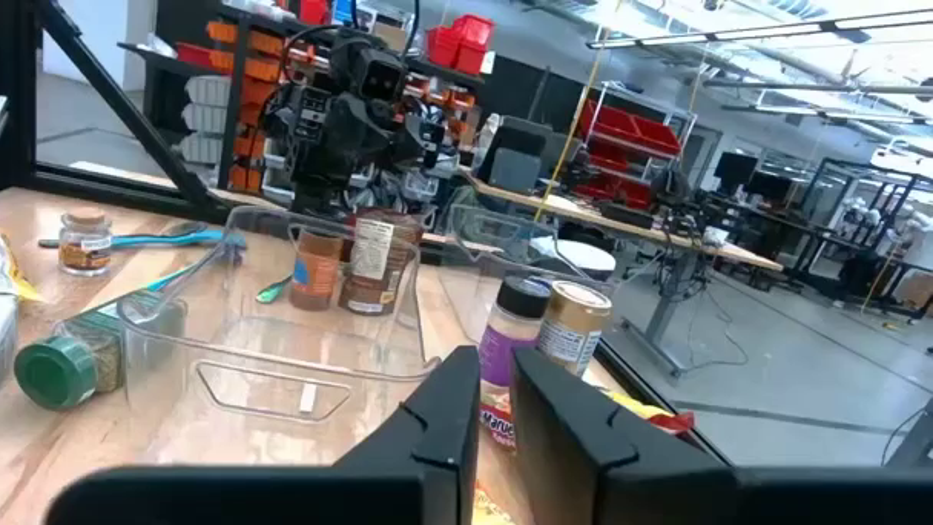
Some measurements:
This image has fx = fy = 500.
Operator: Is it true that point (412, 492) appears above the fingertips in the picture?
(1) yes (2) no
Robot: (2)
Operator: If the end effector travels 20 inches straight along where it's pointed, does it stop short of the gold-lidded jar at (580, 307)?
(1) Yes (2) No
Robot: (2)
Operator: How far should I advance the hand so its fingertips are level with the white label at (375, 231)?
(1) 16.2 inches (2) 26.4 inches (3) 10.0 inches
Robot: (1)
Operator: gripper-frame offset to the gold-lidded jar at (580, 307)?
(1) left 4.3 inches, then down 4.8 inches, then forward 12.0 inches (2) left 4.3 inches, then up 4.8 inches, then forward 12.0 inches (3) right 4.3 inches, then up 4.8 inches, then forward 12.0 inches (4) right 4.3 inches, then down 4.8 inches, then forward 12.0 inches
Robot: (4)
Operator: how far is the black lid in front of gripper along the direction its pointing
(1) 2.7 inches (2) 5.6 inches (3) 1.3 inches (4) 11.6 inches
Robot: (4)
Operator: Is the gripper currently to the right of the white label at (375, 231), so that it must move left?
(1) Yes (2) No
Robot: (1)
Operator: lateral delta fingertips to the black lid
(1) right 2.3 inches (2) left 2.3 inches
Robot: (1)
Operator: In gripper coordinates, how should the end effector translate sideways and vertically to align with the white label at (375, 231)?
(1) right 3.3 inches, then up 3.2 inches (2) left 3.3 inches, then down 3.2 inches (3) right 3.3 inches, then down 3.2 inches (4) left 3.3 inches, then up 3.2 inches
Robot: (2)
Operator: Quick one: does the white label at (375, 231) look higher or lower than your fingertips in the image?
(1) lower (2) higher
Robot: (2)
